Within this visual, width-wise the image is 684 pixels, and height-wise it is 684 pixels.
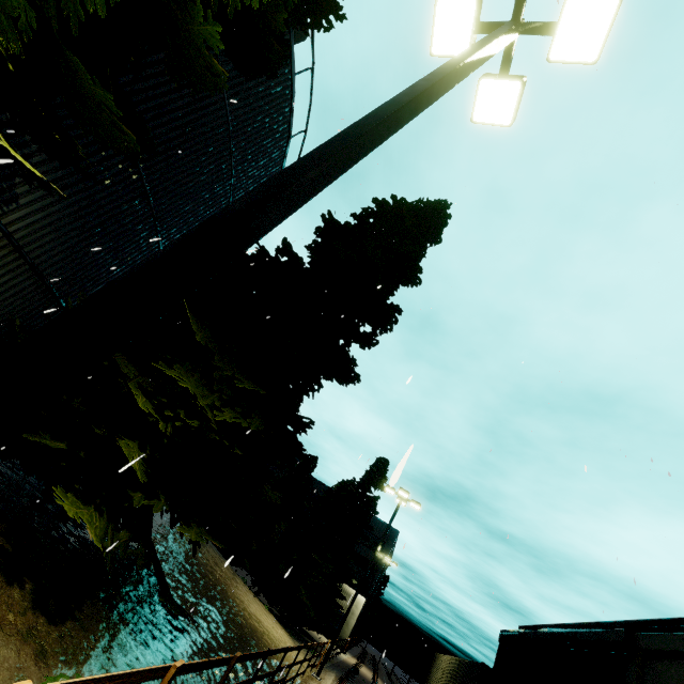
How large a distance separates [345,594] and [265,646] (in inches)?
1270

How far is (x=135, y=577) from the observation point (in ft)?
27.6

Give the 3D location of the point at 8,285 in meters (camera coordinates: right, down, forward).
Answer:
(-7.06, -1.19, 7.23)

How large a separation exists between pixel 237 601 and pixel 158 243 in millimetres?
15850

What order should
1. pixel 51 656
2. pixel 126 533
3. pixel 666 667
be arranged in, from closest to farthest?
pixel 666 667, pixel 51 656, pixel 126 533

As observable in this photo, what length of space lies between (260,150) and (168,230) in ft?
13.9

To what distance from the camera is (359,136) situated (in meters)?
2.44

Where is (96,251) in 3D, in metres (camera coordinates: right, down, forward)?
(-6.15, -2.27, 8.58)

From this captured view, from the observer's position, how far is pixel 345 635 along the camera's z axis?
37.5 meters

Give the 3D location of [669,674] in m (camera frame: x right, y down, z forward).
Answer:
(4.03, 4.10, 4.21)

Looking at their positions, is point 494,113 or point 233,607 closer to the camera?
point 494,113

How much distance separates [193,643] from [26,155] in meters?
10.9

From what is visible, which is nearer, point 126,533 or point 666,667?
point 666,667

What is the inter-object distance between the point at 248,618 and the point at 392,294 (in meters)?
15.0

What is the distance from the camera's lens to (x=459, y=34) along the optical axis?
208 inches

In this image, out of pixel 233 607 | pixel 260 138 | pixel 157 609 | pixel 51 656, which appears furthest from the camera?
pixel 233 607

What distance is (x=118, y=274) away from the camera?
32.2 feet

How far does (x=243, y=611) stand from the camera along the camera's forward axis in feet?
48.6

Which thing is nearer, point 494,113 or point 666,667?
point 666,667

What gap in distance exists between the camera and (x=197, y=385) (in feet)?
25.3

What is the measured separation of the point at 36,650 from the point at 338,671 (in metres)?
25.7

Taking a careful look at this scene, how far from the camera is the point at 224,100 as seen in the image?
30.7ft

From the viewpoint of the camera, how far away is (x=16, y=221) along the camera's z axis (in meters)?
6.69
